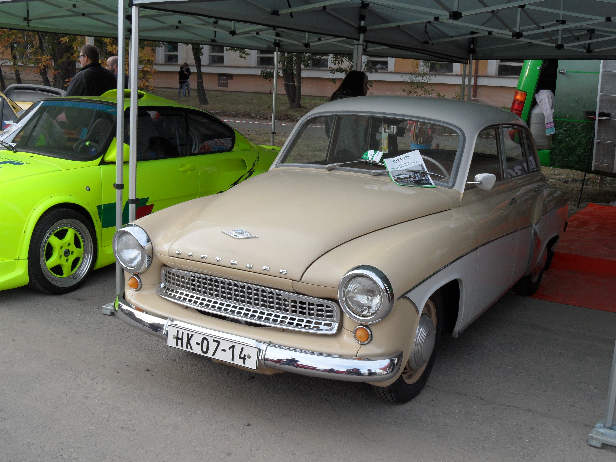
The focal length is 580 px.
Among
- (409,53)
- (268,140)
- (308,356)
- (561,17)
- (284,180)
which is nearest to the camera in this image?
(308,356)

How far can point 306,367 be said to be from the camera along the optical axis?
2.69 meters

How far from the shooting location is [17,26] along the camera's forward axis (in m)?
8.96

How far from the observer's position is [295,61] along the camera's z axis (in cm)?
2269

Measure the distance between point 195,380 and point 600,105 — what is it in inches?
340

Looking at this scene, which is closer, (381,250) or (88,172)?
(381,250)

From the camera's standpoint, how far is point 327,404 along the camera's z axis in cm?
333

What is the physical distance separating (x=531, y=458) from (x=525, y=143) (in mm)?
2954

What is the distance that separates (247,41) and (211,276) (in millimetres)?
7567

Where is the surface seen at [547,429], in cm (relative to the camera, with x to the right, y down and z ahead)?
(130, 108, 315)

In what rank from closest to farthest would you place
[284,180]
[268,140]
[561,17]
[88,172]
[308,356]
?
[308,356] → [284,180] → [88,172] → [561,17] → [268,140]

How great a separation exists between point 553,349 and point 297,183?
223 centimetres

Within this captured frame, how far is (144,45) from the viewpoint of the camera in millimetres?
12508

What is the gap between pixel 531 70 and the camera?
10.6m

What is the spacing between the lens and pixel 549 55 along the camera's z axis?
330 inches

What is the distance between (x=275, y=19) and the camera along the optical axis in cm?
633

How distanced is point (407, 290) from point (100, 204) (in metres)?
3.23

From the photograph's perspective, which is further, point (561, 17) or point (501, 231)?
point (561, 17)

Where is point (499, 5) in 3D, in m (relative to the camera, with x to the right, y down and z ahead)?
(1.89, -2.22, 5.70)

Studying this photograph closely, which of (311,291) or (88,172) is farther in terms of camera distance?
(88,172)

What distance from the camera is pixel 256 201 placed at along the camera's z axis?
3.55 metres

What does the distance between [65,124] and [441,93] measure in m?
21.6

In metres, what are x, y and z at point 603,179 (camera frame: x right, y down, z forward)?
(6.26, -1.09, 12.29)
